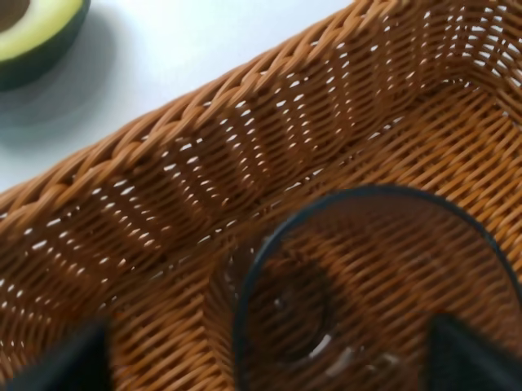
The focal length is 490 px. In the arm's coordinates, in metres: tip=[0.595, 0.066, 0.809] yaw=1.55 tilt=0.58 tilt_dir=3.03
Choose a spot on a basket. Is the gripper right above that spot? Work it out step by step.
Basket: pixel (162, 213)
Going straight down, the gripper lands at: (258, 310)
Error right in the picture ≈ -0.038 m
Error up in the picture ≈ 0.038 m
Picture right, in the arm's axes = (cos(yaw), sin(yaw)) = (cos(1.55), sin(1.55)) = (0.021, 1.000)
Picture up, in the arm's axes = (-sin(yaw), cos(yaw)) = (-1.000, 0.021)
Move = error right * picture right + error up * picture up = -0.038 * (0.021, 1.000) + 0.038 * (-1.000, 0.021) = (-0.039, -0.037) m
New position = tip + move = (0.595, 0.066) + (-0.039, -0.037) = (0.556, 0.029) m
Length of the move = sqrt((-0.039)^2 + (-0.037)^2) = 0.054 m
Lined up (within 0.02 m)? 0.054 >= 0.02, so no
